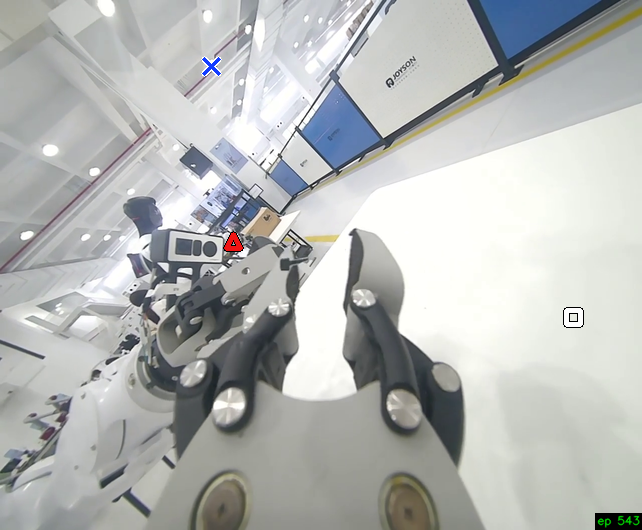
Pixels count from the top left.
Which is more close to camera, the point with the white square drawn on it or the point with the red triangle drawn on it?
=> the point with the white square drawn on it
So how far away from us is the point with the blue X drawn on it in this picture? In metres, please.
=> 4.46 metres
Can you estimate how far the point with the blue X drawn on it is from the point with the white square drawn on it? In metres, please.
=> 6.17 metres
